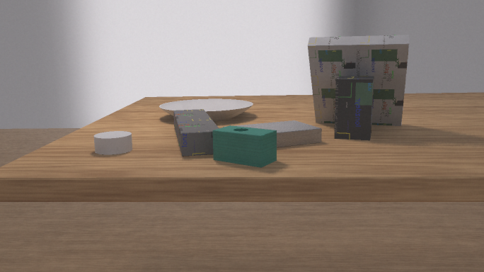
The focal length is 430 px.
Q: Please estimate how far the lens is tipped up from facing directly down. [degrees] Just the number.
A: 78
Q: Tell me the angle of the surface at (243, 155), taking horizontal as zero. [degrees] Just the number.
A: 90
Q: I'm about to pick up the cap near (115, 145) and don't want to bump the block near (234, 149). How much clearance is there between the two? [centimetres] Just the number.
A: 14
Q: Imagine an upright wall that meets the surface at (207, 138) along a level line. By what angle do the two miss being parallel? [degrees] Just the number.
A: 0
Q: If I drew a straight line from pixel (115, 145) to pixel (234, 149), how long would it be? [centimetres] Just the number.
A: 18
